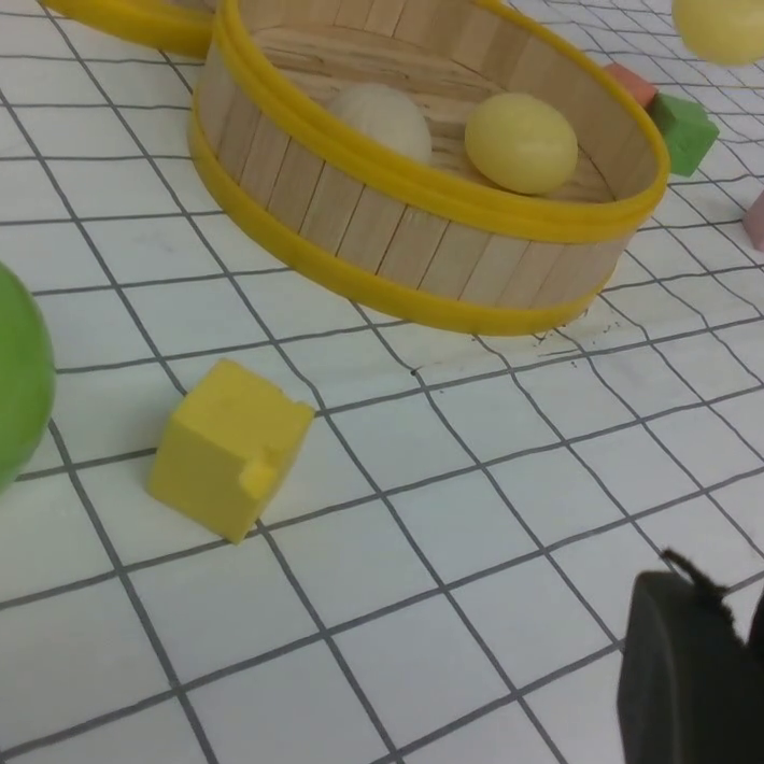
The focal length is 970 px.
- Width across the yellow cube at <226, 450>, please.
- 4 cm
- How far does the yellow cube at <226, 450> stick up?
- 3 cm
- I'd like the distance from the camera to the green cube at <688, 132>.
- 57 cm
